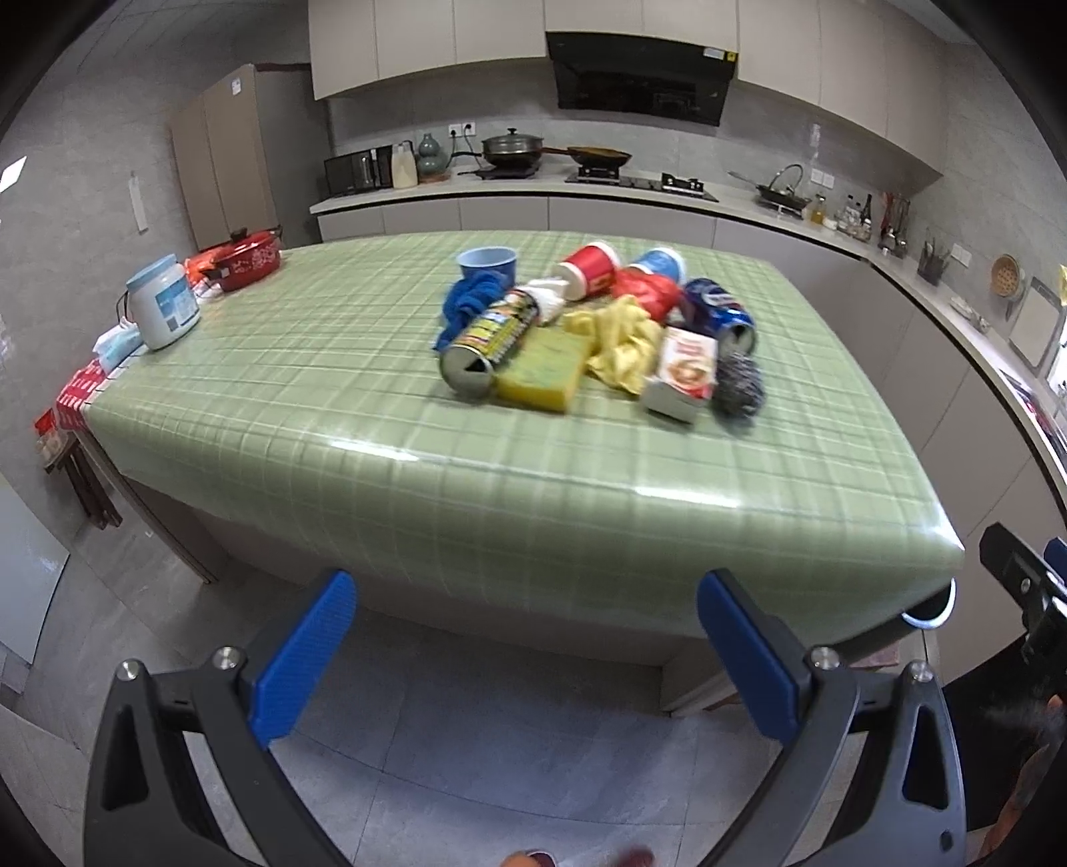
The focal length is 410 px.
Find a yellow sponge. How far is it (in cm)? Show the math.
Location: (542, 374)
Opposite edges: (515, 356), (579, 381)
Size in the image = sqrt((579 - 515)^2 + (381 - 356)^2) = 69 px
Real size: about 6.3 cm
Distance = focal length * real size / size in the image = 410 * 6.3 / 69 = 37.4 cm
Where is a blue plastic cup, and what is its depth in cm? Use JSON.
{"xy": [501, 260], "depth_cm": 51.8}
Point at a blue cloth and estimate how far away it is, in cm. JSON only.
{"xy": [468, 296], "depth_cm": 43.4}
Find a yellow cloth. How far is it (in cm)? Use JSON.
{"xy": [624, 332], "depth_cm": 36.7}
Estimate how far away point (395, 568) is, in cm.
33.7
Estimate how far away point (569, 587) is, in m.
0.30
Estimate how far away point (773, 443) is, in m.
0.31
